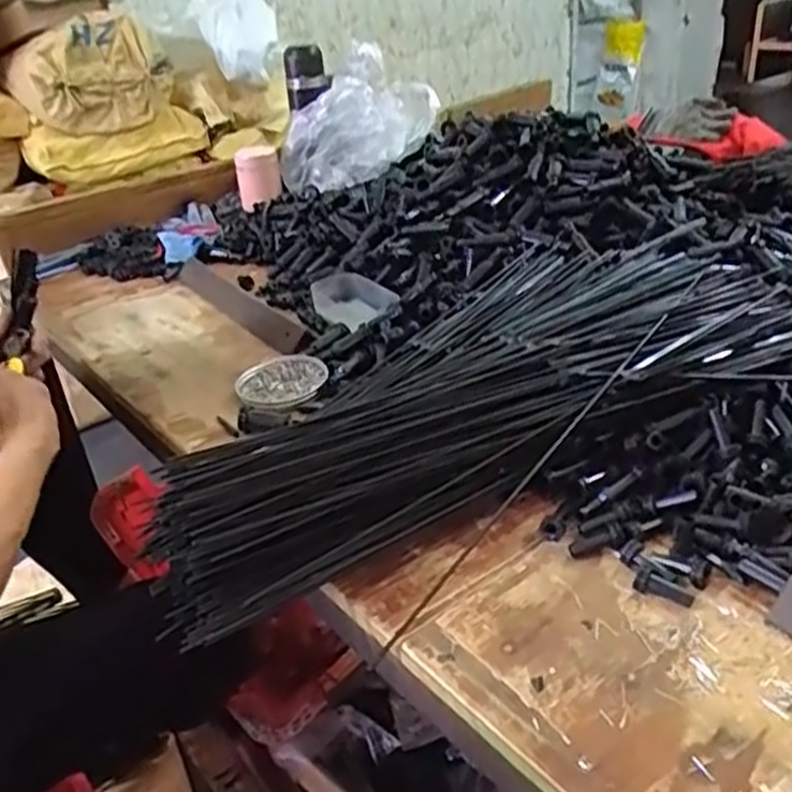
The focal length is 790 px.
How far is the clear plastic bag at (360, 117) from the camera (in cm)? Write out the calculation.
Edge pixels: (383, 61), (284, 181)
True span ≈ 23.8 cm
Span in the image = √((383 - 284)² + (181 - 61)²) = 156 px
Depth = focal length · true span / span in the image = 790 · 23.8 / 156 = 120.5 cm
